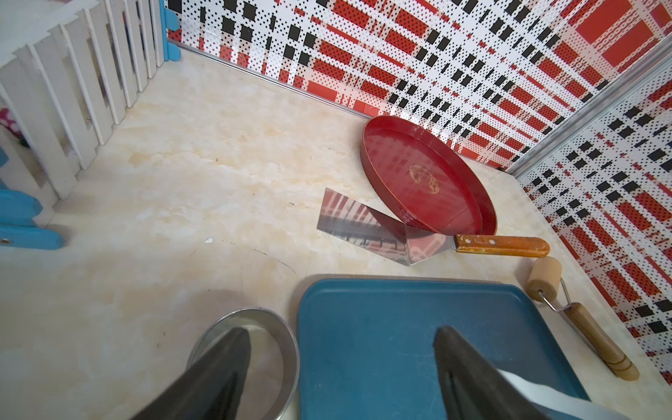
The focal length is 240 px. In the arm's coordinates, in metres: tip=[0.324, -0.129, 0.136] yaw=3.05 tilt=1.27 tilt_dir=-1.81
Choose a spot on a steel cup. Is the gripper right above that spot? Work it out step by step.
Steel cup: at (272, 356)
Where the gripper would land: (270, 389)
Offset right in the image ≈ -0.003 m
Offset up in the image ≈ 0.020 m
Image right, in the arm's axes = (cos(yaw), sin(yaw)) = (cos(3.05), sin(3.05)) = (-0.996, 0.091)
Image up, in the arm's axes = (-sin(yaw), cos(yaw)) = (-0.091, -0.996)
Move = offset right × image right + offset up × image up = -0.003 × (-0.996, 0.091) + 0.020 × (-0.091, -0.996) = (0.001, -0.020) m
New position = tip + move = (0.324, -0.129) + (0.001, -0.020) = (0.325, -0.149) m
Length of the move = √(0.001² + (-0.020)²) = 0.02002 m
Lined up (within 0.02 m)? 0.02002 ≥ 0.02, so no
